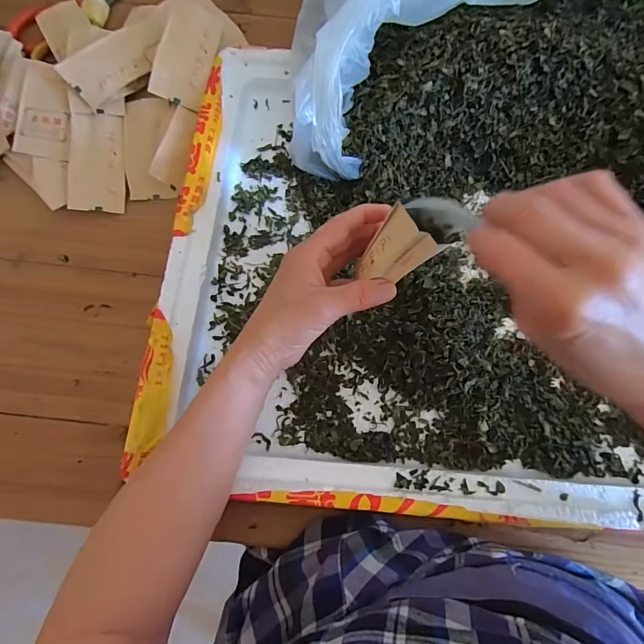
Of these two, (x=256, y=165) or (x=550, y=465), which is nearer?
(x=550, y=465)

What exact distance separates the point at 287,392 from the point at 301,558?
13.3 centimetres

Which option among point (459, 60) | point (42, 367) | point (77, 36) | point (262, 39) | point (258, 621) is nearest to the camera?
point (258, 621)

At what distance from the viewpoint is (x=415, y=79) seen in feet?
1.124

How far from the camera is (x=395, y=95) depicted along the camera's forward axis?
34.6cm

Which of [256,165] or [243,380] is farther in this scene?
[256,165]

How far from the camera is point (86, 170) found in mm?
418

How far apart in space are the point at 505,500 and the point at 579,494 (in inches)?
2.40

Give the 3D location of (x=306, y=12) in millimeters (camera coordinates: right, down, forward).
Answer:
(-15, -309, 376)

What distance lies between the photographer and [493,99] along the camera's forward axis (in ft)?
1.156

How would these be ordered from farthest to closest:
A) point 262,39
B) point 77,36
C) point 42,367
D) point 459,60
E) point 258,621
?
point 262,39 > point 77,36 > point 42,367 > point 459,60 > point 258,621

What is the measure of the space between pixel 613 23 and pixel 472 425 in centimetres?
47.9

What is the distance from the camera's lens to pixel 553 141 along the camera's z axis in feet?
1.190

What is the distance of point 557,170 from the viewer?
37.2 cm

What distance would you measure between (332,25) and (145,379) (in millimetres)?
309

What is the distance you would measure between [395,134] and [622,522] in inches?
14.98

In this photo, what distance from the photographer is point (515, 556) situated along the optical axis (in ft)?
0.975

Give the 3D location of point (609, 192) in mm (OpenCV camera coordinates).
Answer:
(137, -62, 171)

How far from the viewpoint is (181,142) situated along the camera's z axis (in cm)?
40.8

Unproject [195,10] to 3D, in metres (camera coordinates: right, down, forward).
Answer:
(-0.133, -0.333, 0.409)

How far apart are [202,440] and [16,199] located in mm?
361

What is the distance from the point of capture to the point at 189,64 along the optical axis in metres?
0.404
